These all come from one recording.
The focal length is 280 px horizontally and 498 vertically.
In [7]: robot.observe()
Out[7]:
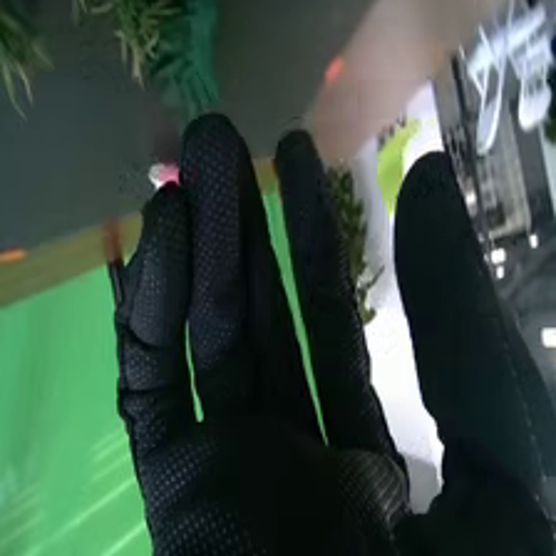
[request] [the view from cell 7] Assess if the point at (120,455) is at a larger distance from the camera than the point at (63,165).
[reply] yes
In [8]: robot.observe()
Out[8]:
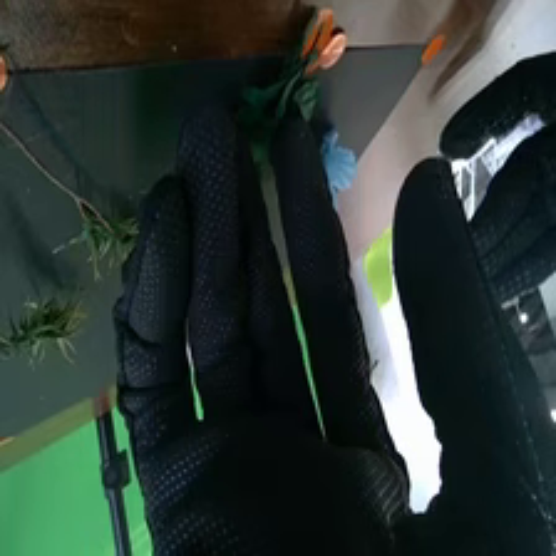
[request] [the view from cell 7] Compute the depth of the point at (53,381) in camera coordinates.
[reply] about 103.3 cm
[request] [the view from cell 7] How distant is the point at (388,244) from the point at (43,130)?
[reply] about 306.1 cm
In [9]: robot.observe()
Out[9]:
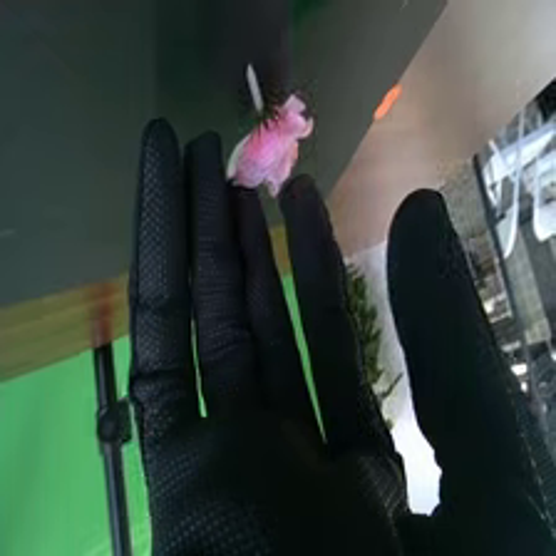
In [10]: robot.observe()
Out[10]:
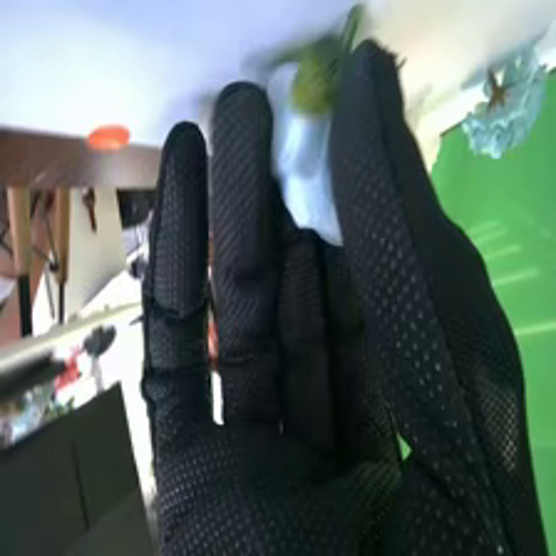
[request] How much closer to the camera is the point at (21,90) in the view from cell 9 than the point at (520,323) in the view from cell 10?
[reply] 88.6 cm
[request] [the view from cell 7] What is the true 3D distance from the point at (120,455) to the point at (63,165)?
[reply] about 109.9 cm
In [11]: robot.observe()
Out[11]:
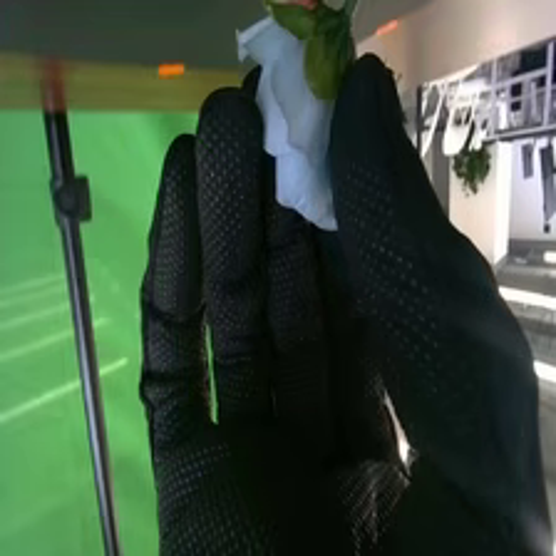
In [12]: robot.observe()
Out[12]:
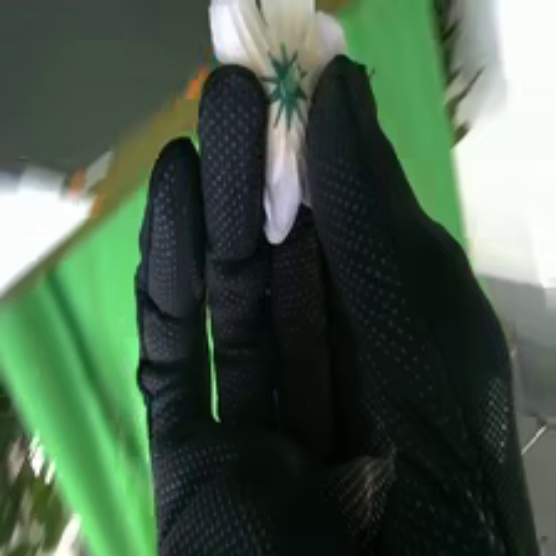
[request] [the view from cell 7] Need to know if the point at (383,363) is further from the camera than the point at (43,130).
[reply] yes
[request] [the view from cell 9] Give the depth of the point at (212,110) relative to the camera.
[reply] about 15.4 cm
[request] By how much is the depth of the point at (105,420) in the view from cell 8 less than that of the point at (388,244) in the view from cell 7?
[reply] 252.6 cm
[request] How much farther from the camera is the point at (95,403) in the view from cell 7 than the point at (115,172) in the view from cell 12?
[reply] 80.9 cm
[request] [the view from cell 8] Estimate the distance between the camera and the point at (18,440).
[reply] about 30.5 cm
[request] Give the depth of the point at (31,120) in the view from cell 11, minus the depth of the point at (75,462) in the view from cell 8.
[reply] -17.5 cm
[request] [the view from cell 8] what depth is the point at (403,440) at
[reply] about 290.4 cm
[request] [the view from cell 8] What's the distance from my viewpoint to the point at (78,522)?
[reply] about 101.7 cm
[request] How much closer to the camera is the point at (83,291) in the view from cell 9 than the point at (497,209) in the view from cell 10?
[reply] 76.1 cm
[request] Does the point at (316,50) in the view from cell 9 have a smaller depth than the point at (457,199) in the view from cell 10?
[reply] yes
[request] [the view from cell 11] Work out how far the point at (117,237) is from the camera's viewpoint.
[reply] about 102.2 cm
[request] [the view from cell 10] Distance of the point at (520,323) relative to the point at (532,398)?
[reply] about 15.6 cm
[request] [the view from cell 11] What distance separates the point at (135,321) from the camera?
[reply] about 108.3 cm
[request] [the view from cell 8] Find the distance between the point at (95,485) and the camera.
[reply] about 105.0 cm
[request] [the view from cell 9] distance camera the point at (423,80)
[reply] about 20.9 cm
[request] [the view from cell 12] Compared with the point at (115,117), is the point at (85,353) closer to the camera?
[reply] no
